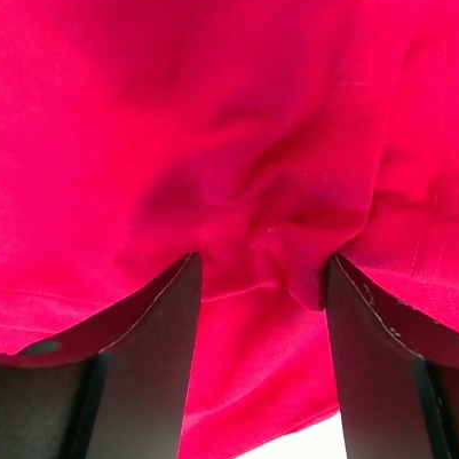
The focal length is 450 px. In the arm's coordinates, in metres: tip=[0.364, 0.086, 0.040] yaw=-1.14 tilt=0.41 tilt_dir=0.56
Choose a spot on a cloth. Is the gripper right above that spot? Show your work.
Cloth: at (264, 101)
Spot straight below the gripper: (263, 236)
Offset right in the picture ≈ 0.000 m
Offset up in the picture ≈ 0.050 m
Picture right, in the arm's axes = (cos(yaw), sin(yaw)) = (cos(-1.14), sin(-1.14)) = (0.418, -0.909)
Picture up, in the arm's axes = (-sin(yaw), cos(yaw)) = (0.909, 0.418)
Move = offset right × picture right + offset up × picture up = 0.000 × (0.418, -0.909) + 0.050 × (0.909, 0.418) = (0.045, 0.021) m
Target = tip + move = (0.364, 0.086) + (0.045, 0.021) = (0.409, 0.107) m
Distance to move = √(0.045² + 0.021²) = 0.050 m
Lined up (within 0.02 m)? 0.050 ≥ 0.02, so no
